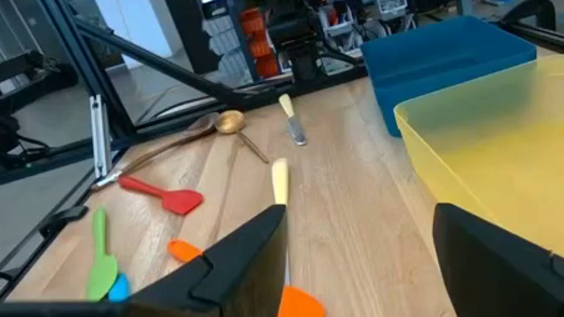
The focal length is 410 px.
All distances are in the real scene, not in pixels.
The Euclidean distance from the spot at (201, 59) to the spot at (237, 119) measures 3.747 metres.
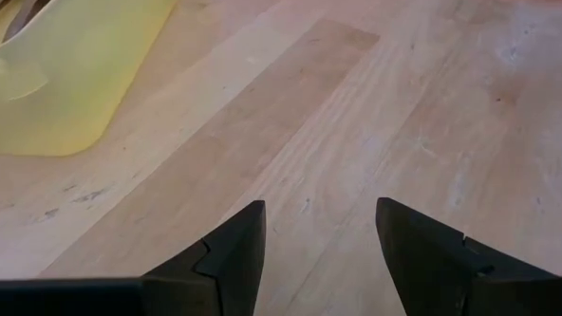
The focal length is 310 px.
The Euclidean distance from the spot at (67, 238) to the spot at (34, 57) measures 0.080 metres.
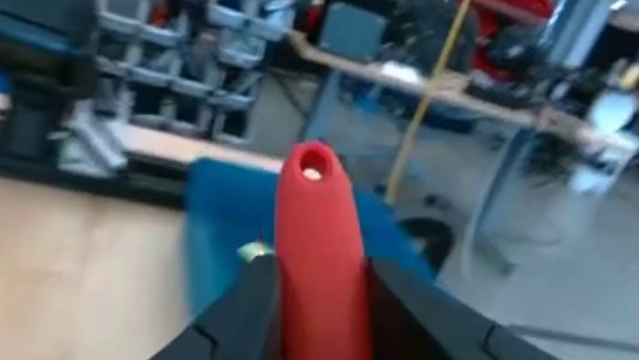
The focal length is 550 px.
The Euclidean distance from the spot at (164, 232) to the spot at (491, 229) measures 3.148 metres.
